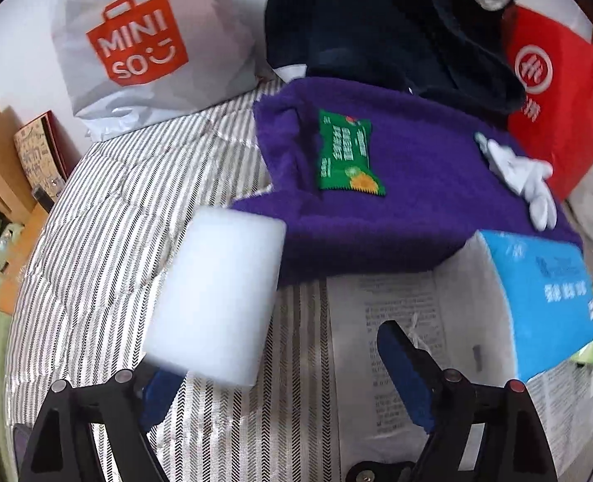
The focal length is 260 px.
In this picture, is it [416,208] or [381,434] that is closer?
[381,434]

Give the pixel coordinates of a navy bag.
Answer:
(376, 28)

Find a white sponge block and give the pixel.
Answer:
(218,294)

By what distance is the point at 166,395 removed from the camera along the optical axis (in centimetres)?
7.1

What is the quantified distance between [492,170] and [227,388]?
34.3 centimetres

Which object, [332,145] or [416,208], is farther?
[332,145]

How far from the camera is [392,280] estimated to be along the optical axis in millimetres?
156

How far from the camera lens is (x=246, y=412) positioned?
0.109 metres

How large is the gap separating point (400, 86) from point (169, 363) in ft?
1.121

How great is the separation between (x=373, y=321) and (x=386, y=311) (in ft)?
0.038

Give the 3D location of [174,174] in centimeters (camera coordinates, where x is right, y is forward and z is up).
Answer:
(-10.7, 20.2, 5.9)

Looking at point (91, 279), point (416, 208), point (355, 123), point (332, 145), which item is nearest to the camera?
point (91, 279)

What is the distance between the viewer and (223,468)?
8.9 centimetres

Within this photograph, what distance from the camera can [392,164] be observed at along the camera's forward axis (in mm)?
215

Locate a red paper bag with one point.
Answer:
(562, 91)

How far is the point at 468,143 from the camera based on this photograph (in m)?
0.261

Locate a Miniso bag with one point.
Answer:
[139,49]

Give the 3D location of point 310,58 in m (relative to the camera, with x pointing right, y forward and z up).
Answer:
(0.018, 0.245, 0.216)

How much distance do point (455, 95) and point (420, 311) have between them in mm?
273

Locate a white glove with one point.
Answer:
(521,174)

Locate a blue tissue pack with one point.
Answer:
(542,294)

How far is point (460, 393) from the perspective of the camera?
5.8 cm

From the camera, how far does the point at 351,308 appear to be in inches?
5.71
